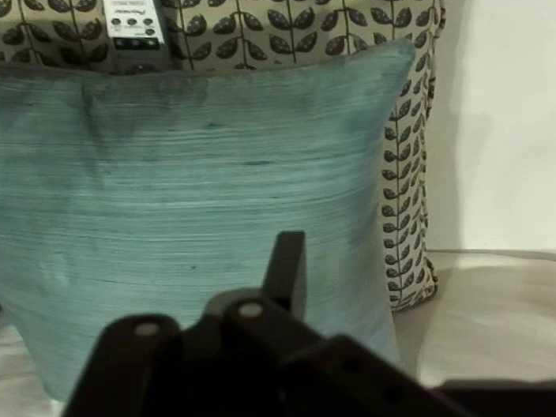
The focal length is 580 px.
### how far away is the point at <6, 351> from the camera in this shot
699 mm

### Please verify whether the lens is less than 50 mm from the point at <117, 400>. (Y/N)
N

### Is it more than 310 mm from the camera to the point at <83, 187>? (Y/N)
Y

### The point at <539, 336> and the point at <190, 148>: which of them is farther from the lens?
the point at <539, 336>

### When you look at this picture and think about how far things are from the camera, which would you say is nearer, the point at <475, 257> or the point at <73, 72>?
the point at <73, 72>

